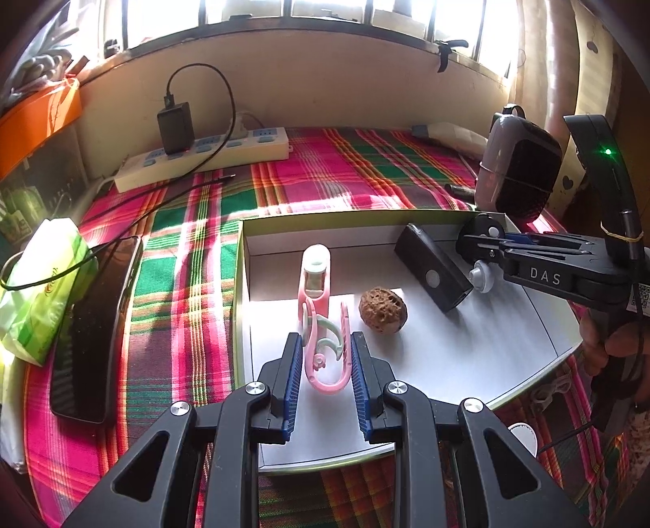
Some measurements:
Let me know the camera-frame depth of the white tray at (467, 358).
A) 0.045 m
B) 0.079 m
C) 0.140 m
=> C
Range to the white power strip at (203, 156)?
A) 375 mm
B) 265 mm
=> B
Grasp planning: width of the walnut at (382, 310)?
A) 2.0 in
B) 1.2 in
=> B
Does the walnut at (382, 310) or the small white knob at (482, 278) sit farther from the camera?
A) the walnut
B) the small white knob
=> B
